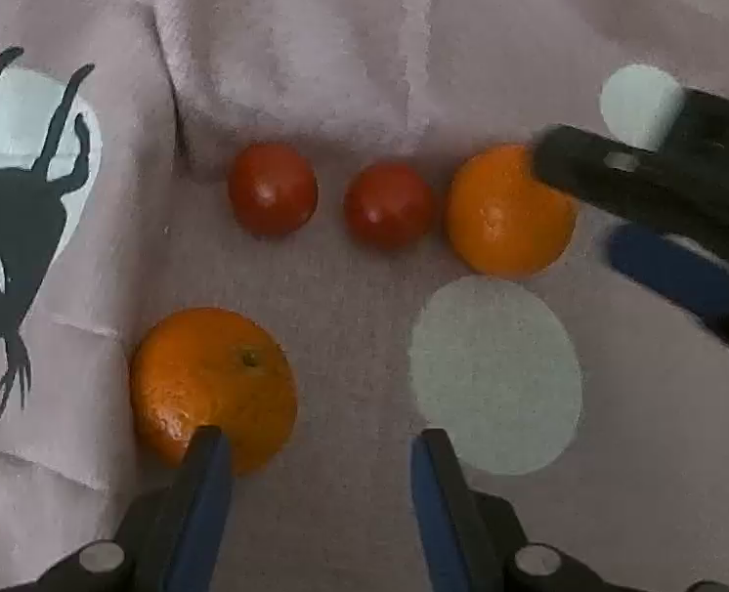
(1) Depth of the pink spotted cloth @ x=330, y=48 from the viewer? Roughly is fine.
Solution: 178 mm
(2) For this image, determine the depth of the point at x=495, y=236. Roughly is fine.
Solution: 184 mm
(3) What's the camera depth reading for the orange @ x=508, y=211? Roughly is fine.
Solution: 182 mm
(4) What distance separates the point at x=689, y=424 from the camera? Roughly is fine.
Solution: 209 mm
(5) Check: the point at x=631, y=344 nearer than 360 mm to camera?
Solution: Yes
(6) Please give distance of the pink spotted cloth @ x=330, y=48 from the orange @ x=508, y=211. Roughly is fine.
Solution: 76 mm
(7) Of the point at x=564, y=156 and the point at x=94, y=506, which sits deeper in the scene?
Solution: The point at x=564, y=156
(8) The point at x=252, y=196 — depth? Roughly is fine.
Solution: 169 mm
